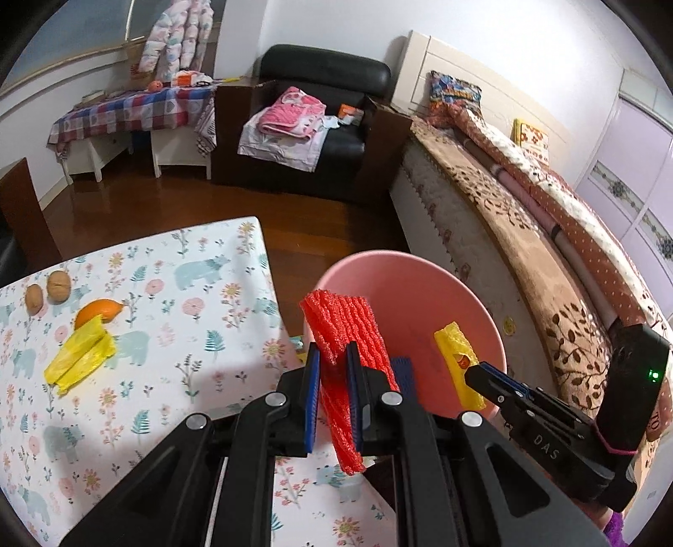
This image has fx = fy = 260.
- Using depth, how far is the black armchair near (320, 126) from the pink bin near (442, 290)? Tell me briefly.
- Around 41.0in, point to point.
- between the spot at pixel (460, 151) and the bed near (526, 236) which is further from camera
Tell me briefly.
- My answer is the spot at pixel (460, 151).
- The black armchair near (320, 126) and the pink bin near (442, 290): which one is nearer to the camera? Tell me briefly.
- That would be the pink bin.
